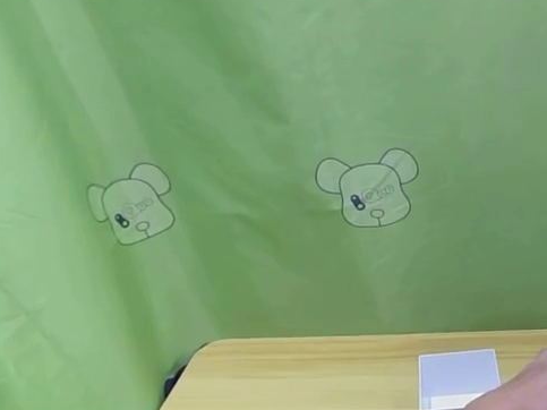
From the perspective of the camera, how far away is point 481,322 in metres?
0.749

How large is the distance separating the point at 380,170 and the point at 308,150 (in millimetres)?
89

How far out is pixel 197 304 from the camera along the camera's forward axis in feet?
2.843

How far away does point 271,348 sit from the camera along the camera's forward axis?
85.4cm

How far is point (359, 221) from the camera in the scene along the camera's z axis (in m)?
0.693

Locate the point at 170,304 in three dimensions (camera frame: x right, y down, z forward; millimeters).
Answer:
(-145, 162, 837)

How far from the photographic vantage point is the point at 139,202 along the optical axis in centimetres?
77.3

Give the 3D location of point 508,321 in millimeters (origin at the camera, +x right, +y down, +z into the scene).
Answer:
(333, 184, 726)

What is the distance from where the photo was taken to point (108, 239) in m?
0.739

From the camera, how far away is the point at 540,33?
523mm

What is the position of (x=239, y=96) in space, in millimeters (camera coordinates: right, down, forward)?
(-34, -132, 643)

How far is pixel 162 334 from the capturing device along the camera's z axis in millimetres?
840

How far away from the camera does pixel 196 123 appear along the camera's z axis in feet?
2.230
